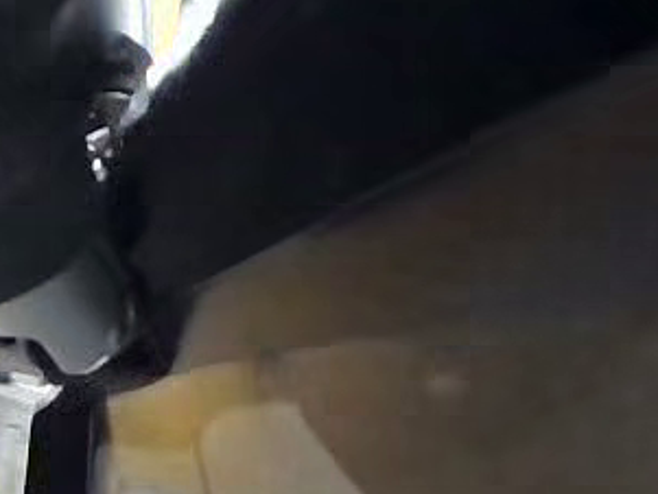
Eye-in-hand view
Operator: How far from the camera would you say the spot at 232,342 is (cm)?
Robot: 9.5 centimetres
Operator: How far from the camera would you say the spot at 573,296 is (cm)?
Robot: 7.0 centimetres
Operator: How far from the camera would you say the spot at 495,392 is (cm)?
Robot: 7.8 centimetres
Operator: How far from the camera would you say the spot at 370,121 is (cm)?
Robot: 7.2 centimetres
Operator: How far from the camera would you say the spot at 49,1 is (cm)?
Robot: 5.6 centimetres
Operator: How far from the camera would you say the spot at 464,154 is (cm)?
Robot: 7.3 centimetres
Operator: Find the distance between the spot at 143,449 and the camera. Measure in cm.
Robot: 10.0 centimetres
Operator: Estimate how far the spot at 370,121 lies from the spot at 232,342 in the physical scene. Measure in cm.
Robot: 4.0 centimetres
